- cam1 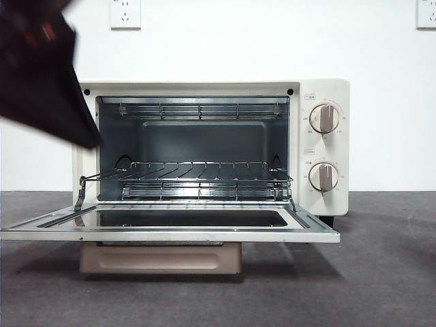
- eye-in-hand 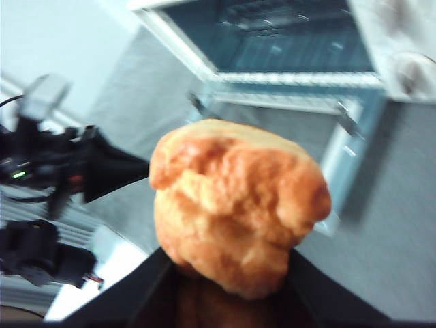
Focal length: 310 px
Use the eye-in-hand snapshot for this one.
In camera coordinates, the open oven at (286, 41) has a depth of 479 mm.
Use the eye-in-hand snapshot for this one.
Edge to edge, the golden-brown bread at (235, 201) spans 48 mm.
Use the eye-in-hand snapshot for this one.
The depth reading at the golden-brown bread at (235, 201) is 77 mm.
